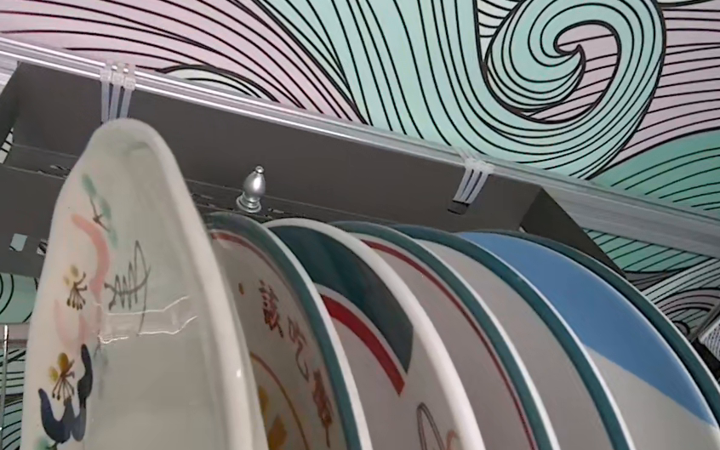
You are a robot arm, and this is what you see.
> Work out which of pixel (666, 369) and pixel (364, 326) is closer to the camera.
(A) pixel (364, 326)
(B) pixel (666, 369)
(A) pixel (364, 326)
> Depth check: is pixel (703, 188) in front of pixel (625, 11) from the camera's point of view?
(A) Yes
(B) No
(B) No
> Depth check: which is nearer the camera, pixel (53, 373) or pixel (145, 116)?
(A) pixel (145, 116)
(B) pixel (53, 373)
(B) pixel (53, 373)
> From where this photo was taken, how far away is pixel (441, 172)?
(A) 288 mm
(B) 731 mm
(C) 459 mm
(C) 459 mm
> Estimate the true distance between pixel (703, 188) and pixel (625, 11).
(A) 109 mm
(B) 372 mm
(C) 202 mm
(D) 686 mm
(C) 202 mm
